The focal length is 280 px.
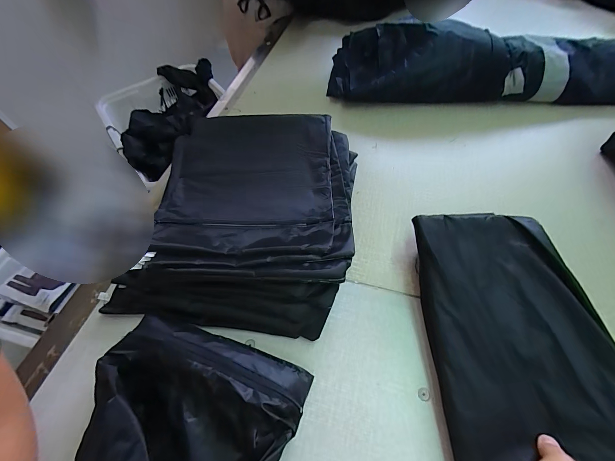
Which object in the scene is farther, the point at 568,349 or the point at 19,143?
the point at 19,143

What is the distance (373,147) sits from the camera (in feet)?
1.815

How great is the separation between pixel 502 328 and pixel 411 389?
131 millimetres

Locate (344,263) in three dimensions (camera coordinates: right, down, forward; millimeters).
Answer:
(47, 42, 358)

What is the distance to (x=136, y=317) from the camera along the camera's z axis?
1.278 ft

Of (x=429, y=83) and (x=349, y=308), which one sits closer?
(x=349, y=308)

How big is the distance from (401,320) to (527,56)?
59.7 cm

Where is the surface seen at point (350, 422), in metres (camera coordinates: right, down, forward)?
(0.049, 0.217, 0.314)

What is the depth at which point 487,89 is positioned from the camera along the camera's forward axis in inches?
23.15

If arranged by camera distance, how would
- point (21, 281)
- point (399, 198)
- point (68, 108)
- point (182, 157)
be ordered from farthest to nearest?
point (68, 108)
point (21, 281)
point (182, 157)
point (399, 198)

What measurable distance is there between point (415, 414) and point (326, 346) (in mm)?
123

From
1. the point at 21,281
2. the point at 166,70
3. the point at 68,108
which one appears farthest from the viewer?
the point at 166,70

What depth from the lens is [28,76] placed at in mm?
1195

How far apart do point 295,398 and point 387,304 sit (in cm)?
16.9

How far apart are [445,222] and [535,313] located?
0.483 feet

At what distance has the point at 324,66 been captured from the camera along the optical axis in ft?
2.228

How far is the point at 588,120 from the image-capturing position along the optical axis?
558 millimetres

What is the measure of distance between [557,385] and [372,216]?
30.0cm

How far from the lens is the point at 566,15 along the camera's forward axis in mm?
948

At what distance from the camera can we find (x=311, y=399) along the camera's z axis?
12.86 inches

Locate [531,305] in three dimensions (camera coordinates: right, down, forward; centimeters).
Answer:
(27.1, 9.0, 33.5)

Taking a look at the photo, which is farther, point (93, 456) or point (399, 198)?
point (399, 198)

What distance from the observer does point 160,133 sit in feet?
4.066
